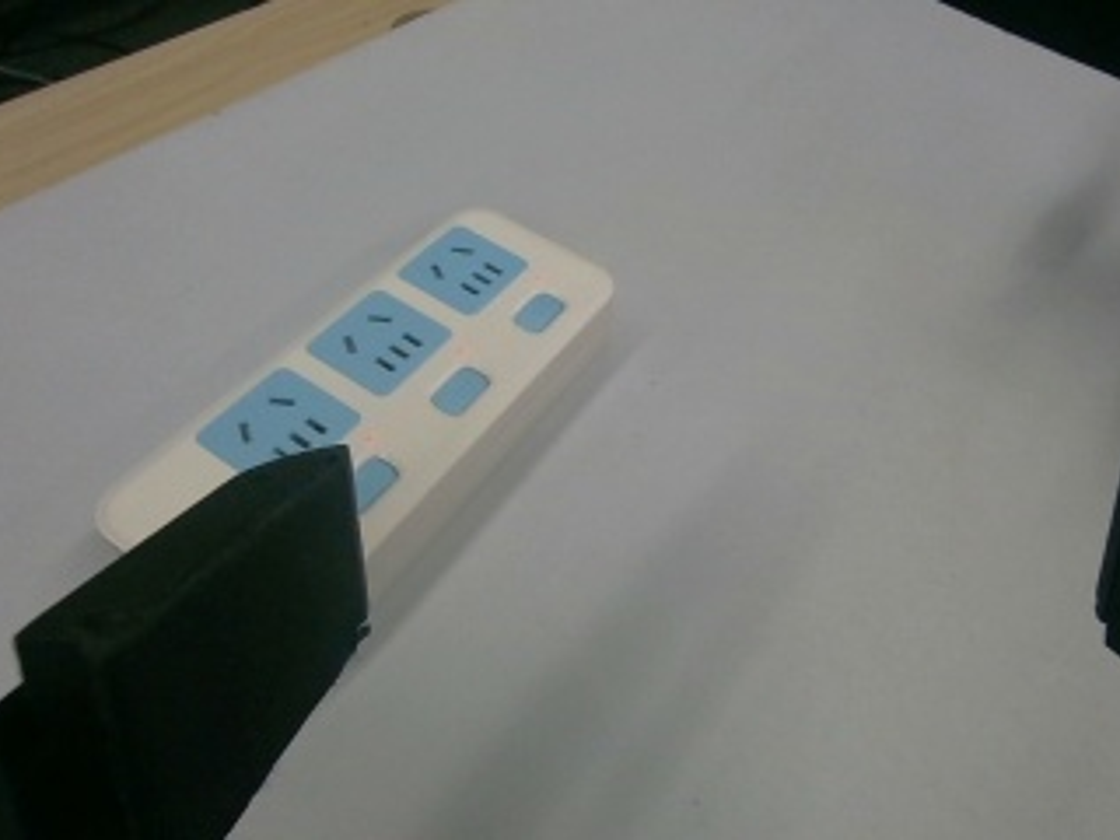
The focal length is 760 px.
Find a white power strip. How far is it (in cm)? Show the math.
Location: (428, 372)
Edges: (301, 340), (447, 514)
Apparent size = √((447 − 301)² + (514 − 340)²) = 227 px
Actual size ≈ 7.3 cm
Distance from the camera = focal length × actual size / apparent size = 760 × 7.3 / 227 = 24.4 cm
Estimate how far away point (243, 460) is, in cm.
21.6
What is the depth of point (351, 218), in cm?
31.8
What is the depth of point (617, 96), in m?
0.392
